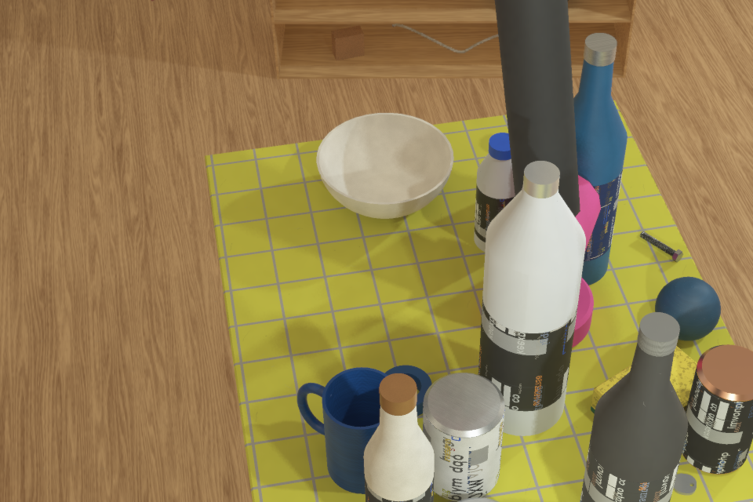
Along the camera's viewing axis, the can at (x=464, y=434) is 1.17 m out.
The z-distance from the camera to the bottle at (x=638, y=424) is 1.05 m.
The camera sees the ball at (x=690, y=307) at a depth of 1.33 m.
